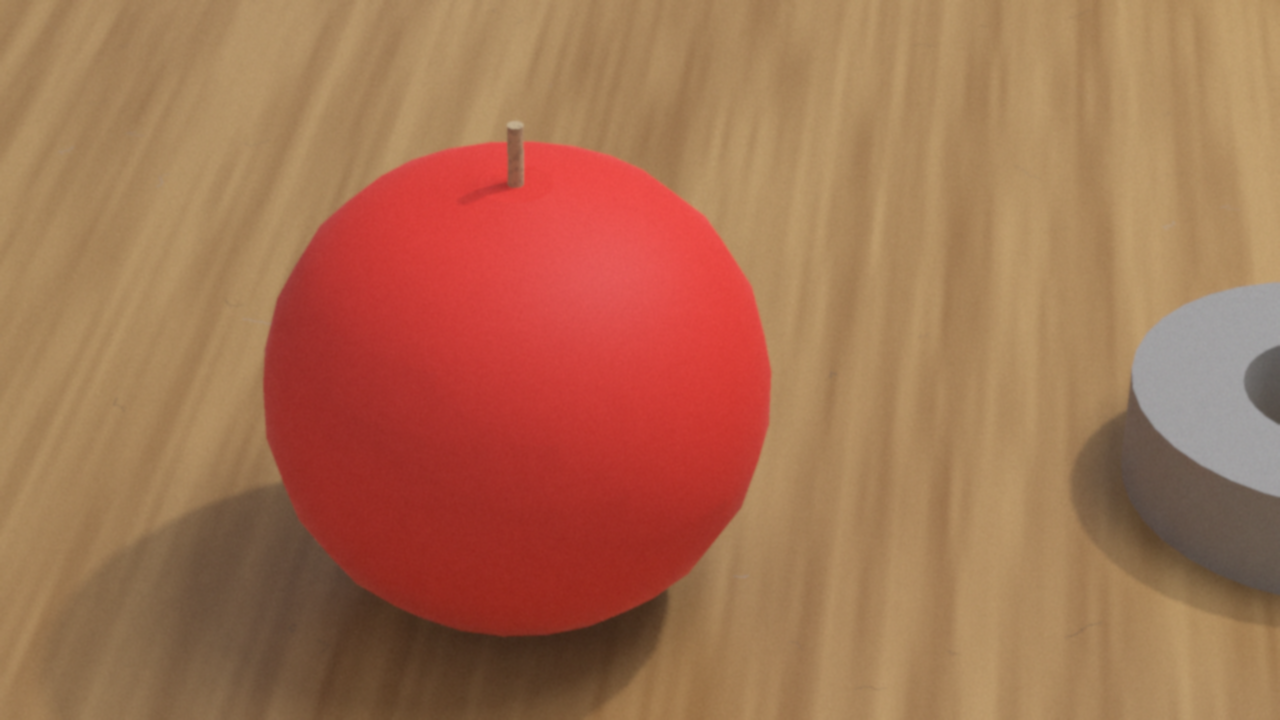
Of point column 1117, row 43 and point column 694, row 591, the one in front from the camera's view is point column 694, row 591.
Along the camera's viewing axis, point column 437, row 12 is 704 mm out.
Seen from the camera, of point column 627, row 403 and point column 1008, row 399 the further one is point column 1008, row 399.
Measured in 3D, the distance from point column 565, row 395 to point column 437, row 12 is 243 mm.
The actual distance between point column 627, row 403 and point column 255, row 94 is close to 215 mm.
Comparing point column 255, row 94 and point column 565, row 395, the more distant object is point column 255, row 94.
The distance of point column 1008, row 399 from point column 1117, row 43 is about 142 mm.
